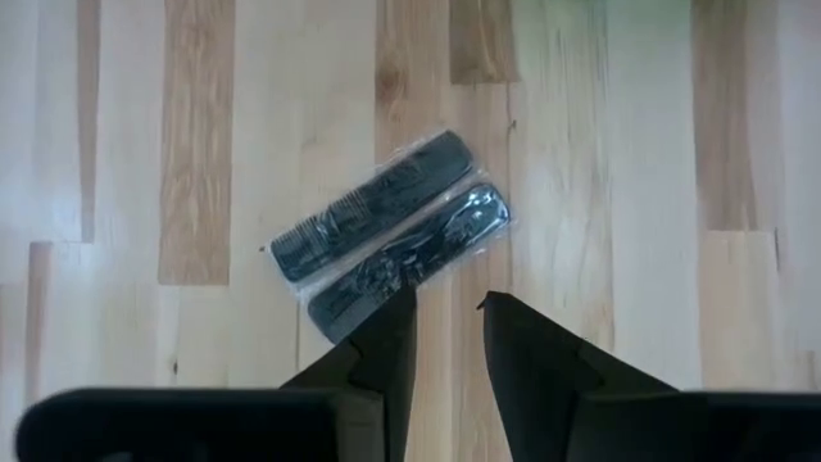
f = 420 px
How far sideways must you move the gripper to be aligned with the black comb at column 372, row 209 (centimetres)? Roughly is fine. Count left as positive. +3
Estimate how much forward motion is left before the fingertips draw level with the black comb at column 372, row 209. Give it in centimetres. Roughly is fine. 13
